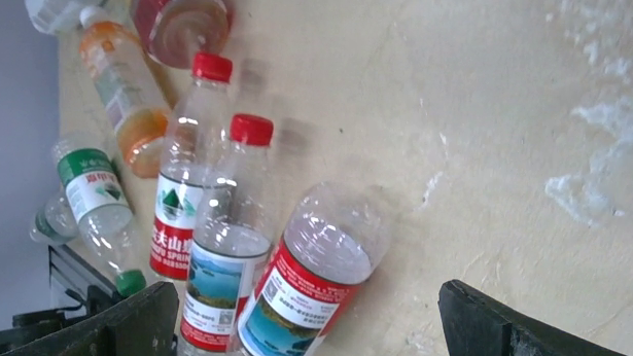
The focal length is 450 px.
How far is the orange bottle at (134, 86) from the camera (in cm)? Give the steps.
Physical size ~ 5.5 cm
Opposite edges: (101, 100), (152, 79)
Size in the image = sqrt((152 - 101)**2 + (100 - 79)**2) = 55 px
Distance = focal length * physical size / size in the image = 450 * 5.5 / 55 = 45.0 cm
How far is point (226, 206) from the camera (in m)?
0.338
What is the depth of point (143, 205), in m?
0.539
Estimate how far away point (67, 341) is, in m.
0.093
